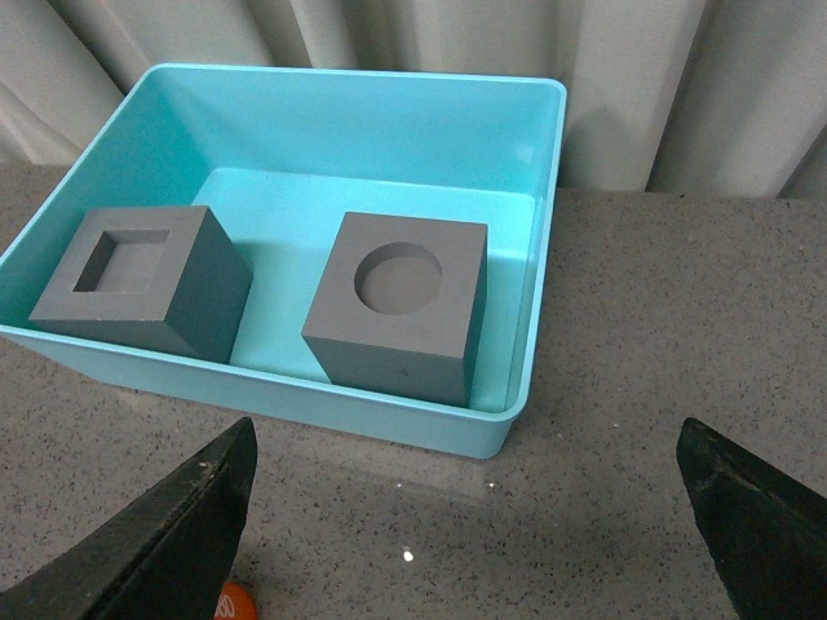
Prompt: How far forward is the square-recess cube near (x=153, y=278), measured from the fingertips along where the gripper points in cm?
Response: 20.6

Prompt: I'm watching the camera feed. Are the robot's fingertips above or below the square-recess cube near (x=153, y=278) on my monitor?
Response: below

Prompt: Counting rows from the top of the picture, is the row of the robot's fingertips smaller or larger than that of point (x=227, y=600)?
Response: smaller

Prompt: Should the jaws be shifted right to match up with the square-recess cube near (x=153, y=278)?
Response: no

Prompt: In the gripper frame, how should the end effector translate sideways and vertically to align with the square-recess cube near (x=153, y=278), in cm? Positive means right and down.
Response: -16.9, 6.7

